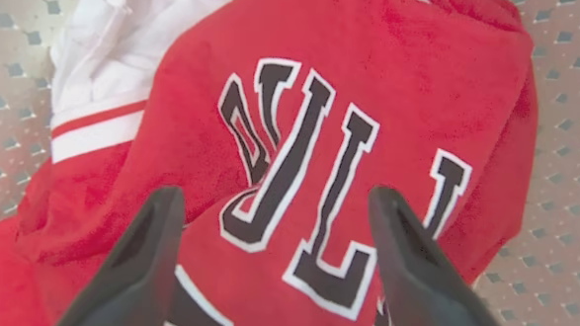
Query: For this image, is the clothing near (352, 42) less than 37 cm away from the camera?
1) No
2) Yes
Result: 2)
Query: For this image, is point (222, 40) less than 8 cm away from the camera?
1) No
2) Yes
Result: 1)
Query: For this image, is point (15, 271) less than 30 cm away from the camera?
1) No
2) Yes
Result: 2)
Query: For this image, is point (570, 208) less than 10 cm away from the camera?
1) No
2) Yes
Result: 1)
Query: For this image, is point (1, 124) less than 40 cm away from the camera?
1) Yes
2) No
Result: 1)
